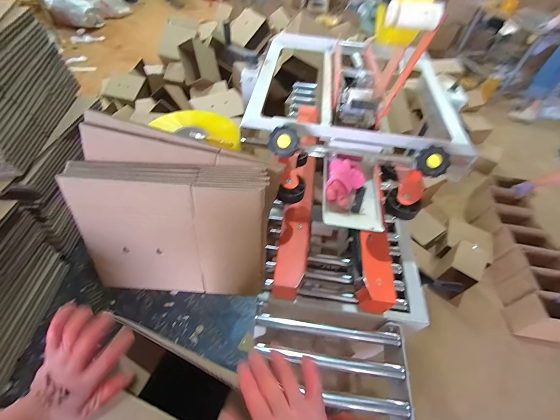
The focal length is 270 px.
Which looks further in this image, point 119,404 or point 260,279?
point 260,279

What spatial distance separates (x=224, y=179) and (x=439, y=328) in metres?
2.591

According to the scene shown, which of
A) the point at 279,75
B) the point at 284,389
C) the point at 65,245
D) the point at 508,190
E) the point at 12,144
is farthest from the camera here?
the point at 508,190

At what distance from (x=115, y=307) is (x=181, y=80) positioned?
1980 mm

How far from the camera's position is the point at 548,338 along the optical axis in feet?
6.260

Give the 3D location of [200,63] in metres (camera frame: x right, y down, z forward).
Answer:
(-0.614, -1.133, 2.099)

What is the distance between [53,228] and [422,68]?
118.0 centimetres

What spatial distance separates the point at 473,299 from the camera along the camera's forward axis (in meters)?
2.229

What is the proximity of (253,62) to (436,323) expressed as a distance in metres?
2.588

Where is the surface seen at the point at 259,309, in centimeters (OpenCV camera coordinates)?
(-5.7, 27.5, 74.6)

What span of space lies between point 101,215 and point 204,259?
0.236 meters

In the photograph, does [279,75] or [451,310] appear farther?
[451,310]

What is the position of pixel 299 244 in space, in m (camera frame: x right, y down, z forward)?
(0.053, 0.095, 0.736)

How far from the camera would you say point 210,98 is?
59.05 inches

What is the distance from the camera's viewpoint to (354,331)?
2.513 ft

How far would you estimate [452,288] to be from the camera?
0.824 meters

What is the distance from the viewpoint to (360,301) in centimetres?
75.2

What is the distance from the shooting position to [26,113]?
68.6cm

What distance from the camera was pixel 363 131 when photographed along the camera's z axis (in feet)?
2.089

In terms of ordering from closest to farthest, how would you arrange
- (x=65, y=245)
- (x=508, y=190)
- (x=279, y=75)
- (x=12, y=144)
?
1. (x=12, y=144)
2. (x=65, y=245)
3. (x=279, y=75)
4. (x=508, y=190)

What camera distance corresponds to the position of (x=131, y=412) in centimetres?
34.6

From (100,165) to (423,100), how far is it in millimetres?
1038

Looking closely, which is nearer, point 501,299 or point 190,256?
point 190,256
